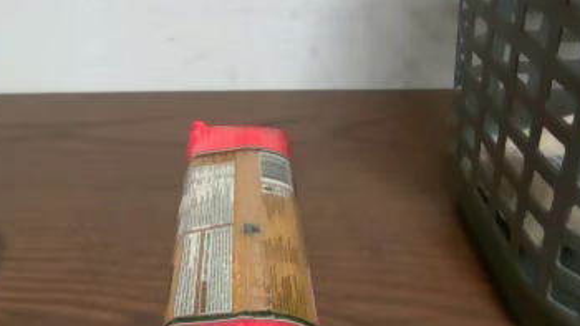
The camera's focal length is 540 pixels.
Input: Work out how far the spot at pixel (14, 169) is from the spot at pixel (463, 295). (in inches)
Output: 15.2 in.
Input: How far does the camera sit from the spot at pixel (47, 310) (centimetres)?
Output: 31.6 cm.
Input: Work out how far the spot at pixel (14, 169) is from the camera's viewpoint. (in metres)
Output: 0.465 m.
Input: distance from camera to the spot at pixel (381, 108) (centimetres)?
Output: 59.0 cm.
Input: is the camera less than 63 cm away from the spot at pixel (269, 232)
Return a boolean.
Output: True
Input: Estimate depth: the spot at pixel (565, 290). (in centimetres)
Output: 28.2 cm.
